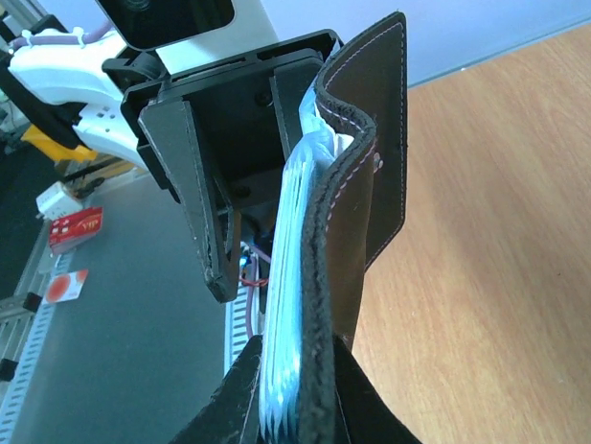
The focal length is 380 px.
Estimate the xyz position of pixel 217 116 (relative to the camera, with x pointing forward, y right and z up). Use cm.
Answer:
(15.8, -3.3, 4.4)

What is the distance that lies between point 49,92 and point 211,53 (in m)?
0.30

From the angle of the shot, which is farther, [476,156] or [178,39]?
[476,156]

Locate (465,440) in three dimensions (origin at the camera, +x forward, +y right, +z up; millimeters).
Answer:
(327, 149, -191)

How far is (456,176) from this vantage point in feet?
1.58

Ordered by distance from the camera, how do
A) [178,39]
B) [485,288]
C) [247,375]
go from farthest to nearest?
[485,288]
[178,39]
[247,375]

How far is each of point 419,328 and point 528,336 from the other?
9.9 cm

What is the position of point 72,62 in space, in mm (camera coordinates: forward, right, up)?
(322, -194, 138)

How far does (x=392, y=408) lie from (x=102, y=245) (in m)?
0.56

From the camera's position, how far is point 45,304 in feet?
2.11

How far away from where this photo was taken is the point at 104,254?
0.66m

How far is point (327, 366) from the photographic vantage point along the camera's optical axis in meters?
0.06

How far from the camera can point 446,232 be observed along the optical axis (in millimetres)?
445

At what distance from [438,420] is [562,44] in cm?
54.3

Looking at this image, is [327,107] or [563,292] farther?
[563,292]

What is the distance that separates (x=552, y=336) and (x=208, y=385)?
0.37 metres

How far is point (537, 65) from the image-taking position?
0.54 metres

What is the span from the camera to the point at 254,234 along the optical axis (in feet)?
1.38

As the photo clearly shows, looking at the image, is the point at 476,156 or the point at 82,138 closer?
the point at 82,138

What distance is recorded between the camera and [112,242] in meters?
0.67

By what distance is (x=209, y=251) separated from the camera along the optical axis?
0.385 feet

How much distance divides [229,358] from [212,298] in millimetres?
92

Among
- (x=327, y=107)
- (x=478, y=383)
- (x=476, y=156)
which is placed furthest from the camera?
(x=476, y=156)
